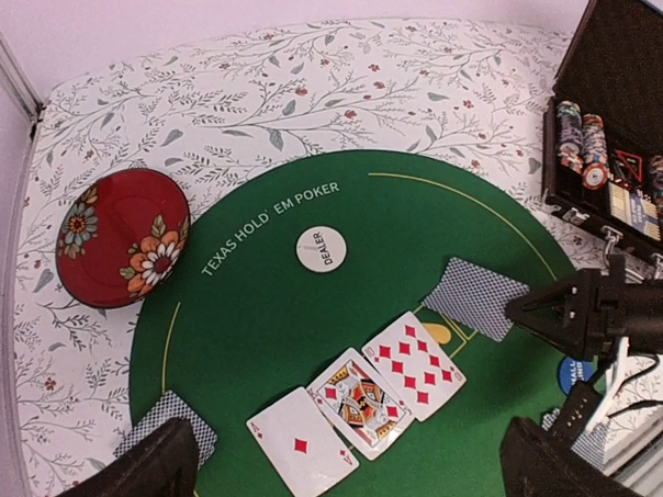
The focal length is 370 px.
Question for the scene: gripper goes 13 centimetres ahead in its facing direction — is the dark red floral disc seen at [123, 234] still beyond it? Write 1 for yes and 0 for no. 1
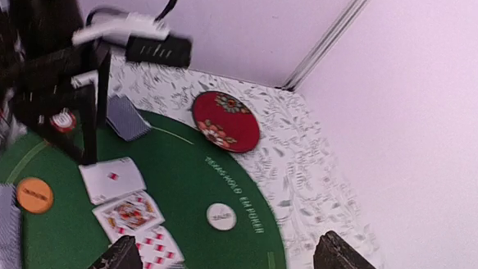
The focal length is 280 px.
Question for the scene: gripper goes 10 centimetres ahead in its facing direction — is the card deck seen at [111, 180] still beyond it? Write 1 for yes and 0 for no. 1
